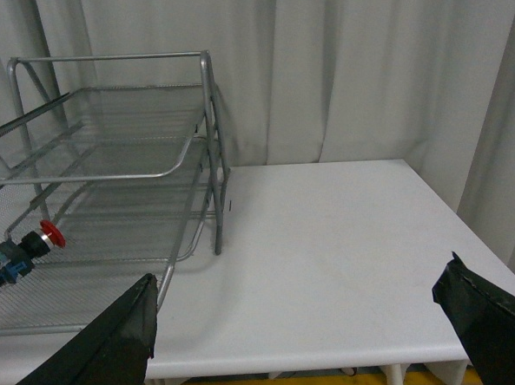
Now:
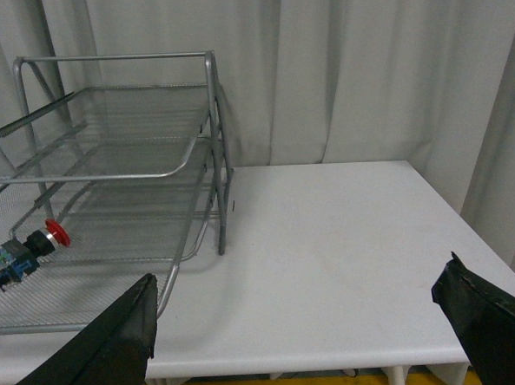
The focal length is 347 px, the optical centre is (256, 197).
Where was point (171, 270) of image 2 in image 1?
[166, 270]
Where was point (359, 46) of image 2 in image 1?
[354, 45]
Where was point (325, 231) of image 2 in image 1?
[322, 230]
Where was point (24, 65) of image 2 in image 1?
[19, 65]
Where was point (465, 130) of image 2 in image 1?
[461, 128]
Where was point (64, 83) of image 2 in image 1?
[59, 84]
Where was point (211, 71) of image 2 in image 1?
[206, 71]
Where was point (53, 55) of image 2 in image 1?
[48, 55]
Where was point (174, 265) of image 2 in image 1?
[170, 266]
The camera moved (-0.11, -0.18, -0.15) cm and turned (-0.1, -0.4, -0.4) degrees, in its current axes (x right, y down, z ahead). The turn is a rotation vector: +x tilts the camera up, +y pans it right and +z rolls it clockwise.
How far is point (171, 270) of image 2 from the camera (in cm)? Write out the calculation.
Match in image 1: (166, 270)
Lens distortion: small
With the camera's turn undone = (166, 270) rotated by (0.1, 0.4, 0.4) degrees = (168, 269)
Parallax in x = 168 - 171 = -3 px, too small to triangulate
Estimated depth ~ 34.9 cm
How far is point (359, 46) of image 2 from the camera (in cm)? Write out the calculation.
Match in image 1: (354, 45)
Lens distortion: small
With the camera's turn undone = (354, 45) rotated by (0.1, 0.4, 0.4) degrees = (358, 45)
Parallax in x = 358 - 359 = -1 px, too small to triangulate
Estimated depth ~ 62.1 cm
